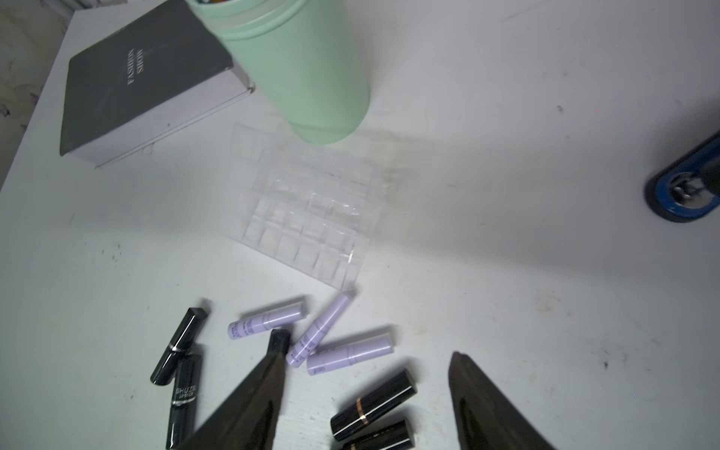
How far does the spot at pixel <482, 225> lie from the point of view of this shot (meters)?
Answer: 0.238 m
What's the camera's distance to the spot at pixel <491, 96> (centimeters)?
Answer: 26.3 cm
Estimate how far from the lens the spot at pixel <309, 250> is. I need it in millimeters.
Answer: 269 mm
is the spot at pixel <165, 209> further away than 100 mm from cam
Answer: Yep
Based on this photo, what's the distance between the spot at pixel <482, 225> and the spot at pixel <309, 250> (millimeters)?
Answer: 175 mm
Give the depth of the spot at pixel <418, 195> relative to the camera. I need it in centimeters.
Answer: 25.7 cm
